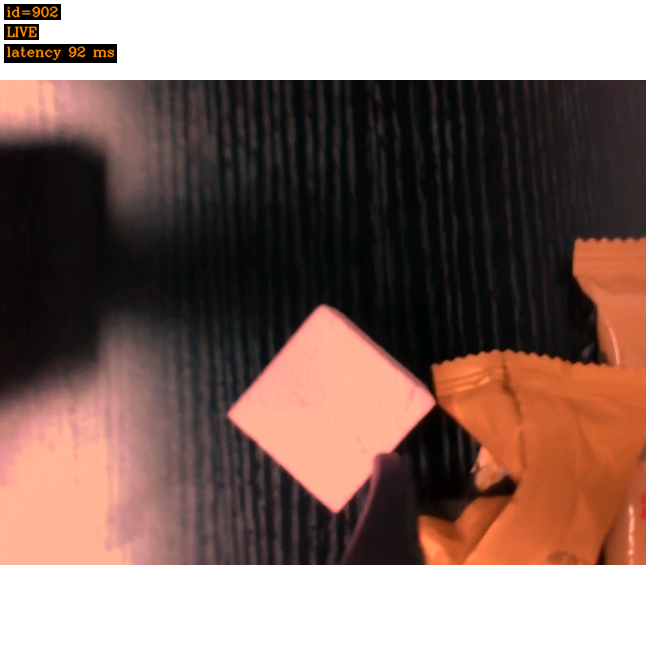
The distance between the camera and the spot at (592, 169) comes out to 7.1 inches.
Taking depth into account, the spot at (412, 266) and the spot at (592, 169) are 2.3 inches apart.
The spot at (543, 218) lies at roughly 7.1 inches from the camera.
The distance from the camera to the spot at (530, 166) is 7.1 inches.
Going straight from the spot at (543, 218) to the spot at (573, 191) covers 0.4 inches.
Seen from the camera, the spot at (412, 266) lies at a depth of 7.2 inches.
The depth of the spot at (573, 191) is 7.1 inches.
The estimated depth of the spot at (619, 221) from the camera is 7.0 inches.
